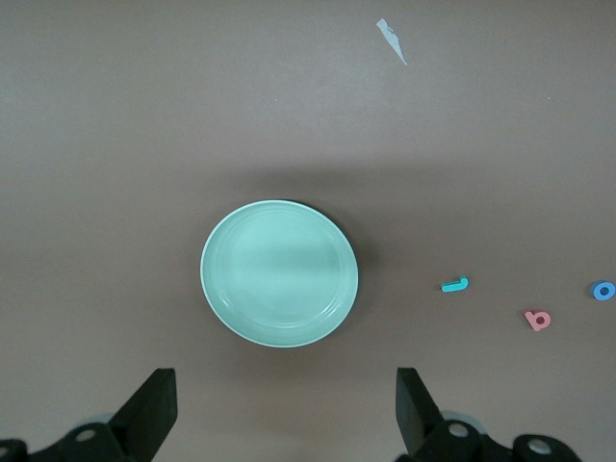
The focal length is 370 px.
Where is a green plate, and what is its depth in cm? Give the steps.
Location: (279, 265)
Opposite edges: (201, 273), (357, 273)
Size in the image = 357 - 201 = 156 px
Actual size ≈ 19.8 cm
Distance = focal length * actual size / size in the image = 370 * 19.8 / 156 = 47.0 cm
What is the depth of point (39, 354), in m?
0.557
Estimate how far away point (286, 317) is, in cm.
50.2
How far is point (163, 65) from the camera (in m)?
0.432
